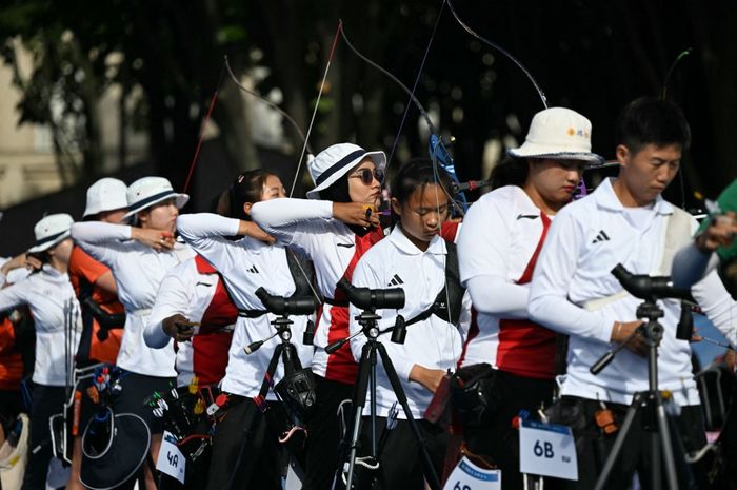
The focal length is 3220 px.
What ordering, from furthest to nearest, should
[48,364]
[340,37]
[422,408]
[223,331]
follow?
[340,37]
[48,364]
[223,331]
[422,408]

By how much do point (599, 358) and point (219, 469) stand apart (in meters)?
5.04

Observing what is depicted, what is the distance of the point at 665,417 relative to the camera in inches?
455

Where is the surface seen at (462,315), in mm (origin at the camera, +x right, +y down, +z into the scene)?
(444, 332, 15187)

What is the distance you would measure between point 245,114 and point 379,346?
78.2ft

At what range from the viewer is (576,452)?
1234cm

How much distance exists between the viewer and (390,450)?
14961 millimetres

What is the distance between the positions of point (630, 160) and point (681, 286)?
877mm

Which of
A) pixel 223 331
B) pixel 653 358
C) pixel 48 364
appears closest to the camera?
pixel 653 358

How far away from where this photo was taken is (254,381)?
17.0 metres

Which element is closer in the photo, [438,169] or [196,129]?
[438,169]

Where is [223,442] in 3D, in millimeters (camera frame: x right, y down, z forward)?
(-756, 1028, 16844)

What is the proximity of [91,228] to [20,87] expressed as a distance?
39.9m

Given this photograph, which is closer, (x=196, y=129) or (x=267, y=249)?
(x=267, y=249)

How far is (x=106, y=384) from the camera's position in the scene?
20156 millimetres

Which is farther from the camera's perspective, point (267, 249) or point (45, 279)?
point (45, 279)

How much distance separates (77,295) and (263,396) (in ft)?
17.7

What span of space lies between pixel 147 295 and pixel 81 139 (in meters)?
54.9

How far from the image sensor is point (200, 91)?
125ft

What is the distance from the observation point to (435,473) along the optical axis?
1461cm

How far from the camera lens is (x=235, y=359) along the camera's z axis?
56.4 feet

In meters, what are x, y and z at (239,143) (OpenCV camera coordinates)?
(-1.48, -1.16, 37.03)

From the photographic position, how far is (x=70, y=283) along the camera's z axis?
2350 cm
